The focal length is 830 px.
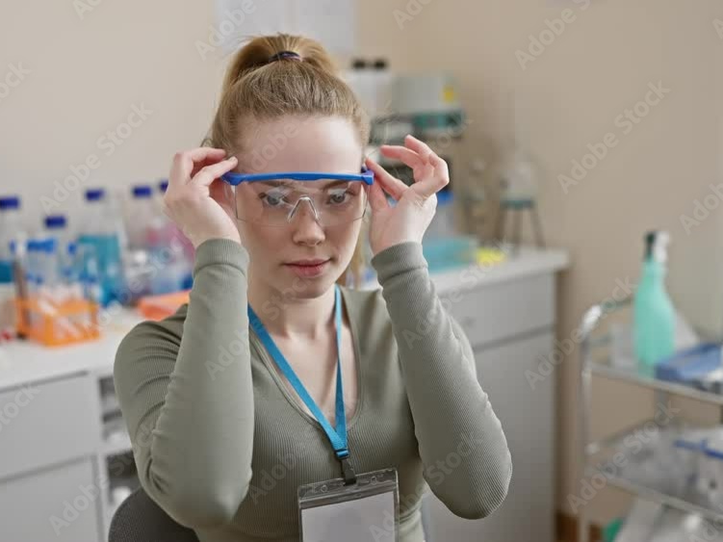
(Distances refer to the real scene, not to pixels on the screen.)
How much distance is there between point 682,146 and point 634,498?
3.41ft

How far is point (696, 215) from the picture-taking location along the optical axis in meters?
2.36

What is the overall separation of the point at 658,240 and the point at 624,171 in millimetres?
390

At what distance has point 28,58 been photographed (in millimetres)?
2218

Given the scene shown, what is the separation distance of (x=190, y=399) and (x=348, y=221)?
342 mm

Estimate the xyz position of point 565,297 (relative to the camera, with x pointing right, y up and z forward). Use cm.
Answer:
(67, -9, 275)

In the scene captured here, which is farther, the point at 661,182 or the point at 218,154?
the point at 661,182

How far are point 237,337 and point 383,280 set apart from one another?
24 centimetres

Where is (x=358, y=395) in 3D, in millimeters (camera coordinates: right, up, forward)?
(-5, -187, 1249)

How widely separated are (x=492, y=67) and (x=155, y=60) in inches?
44.0

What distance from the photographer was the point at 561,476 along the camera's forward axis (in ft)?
9.39

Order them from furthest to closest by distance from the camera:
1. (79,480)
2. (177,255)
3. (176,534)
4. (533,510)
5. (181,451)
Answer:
1. (533,510)
2. (177,255)
3. (79,480)
4. (176,534)
5. (181,451)

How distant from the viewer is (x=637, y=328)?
2.24 metres

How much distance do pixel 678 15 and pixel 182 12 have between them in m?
1.42

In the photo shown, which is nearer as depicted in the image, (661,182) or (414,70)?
(661,182)

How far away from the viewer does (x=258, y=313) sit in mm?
1276

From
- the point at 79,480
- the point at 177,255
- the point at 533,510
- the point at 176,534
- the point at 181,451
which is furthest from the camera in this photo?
the point at 533,510

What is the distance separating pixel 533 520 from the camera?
8.95 feet

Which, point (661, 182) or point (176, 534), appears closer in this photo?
point (176, 534)

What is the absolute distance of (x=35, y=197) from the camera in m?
2.27

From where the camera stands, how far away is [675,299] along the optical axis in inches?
96.7

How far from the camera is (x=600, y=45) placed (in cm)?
250

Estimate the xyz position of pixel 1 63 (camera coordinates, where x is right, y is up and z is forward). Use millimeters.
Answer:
(-952, 550, 2180)
